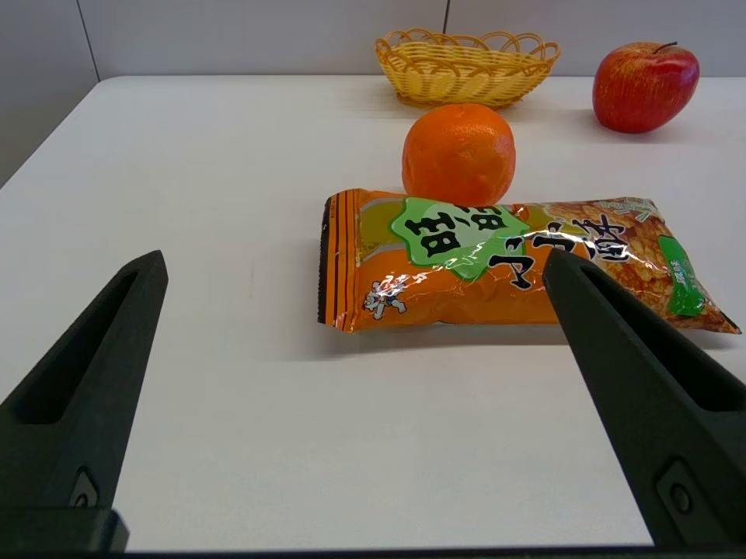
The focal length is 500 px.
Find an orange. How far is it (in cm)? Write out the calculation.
Location: (460, 154)
Endpoints: (402, 154), (515, 154)
Size in pixels = 515 - 402 = 113 px
True size ~ 7.2 cm
Distance from the camera = focal length * true size / size in pixels = 500 * 7.2 / 113 = 31.9 cm
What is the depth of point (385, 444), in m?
0.225
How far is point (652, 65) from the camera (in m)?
0.435
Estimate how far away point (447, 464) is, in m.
0.218
